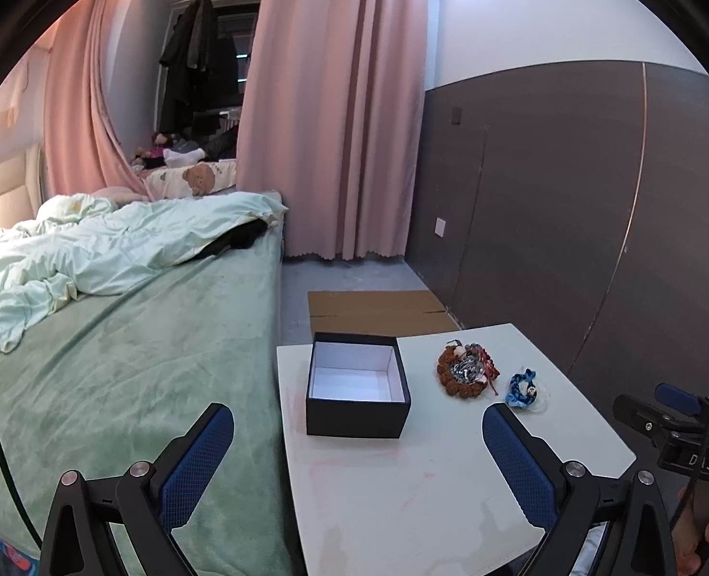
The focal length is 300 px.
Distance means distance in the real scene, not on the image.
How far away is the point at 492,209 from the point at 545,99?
51.6 cm

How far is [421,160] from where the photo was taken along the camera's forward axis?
168.6 centimetres

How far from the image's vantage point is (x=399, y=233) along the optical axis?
6.068 ft

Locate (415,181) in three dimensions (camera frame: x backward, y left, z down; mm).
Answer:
(-1784, -386, -686)

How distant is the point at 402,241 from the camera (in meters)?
1.89

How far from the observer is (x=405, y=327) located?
1293mm

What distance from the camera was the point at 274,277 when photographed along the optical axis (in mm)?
676

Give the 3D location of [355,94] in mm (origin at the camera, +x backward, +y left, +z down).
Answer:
(-1387, -5, -1072)

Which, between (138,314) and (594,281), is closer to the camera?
(138,314)

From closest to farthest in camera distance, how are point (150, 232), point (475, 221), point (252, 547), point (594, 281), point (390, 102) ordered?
1. point (252, 547)
2. point (594, 281)
3. point (150, 232)
4. point (475, 221)
5. point (390, 102)

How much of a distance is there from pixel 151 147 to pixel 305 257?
1.70 meters

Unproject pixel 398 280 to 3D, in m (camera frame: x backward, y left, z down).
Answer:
(-1.729, -0.257, -0.045)

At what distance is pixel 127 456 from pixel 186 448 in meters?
0.27

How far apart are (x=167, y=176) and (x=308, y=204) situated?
0.92 m

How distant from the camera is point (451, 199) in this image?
1391 millimetres

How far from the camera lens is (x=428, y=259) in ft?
5.41

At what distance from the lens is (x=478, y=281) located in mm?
1195

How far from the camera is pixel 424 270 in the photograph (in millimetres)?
1706

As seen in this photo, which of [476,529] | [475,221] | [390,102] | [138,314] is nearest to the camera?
[476,529]

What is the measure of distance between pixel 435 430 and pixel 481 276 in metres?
0.99

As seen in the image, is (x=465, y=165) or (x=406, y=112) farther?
(x=406, y=112)

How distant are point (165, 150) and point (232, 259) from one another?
4.963 ft

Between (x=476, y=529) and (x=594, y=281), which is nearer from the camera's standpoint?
(x=476, y=529)
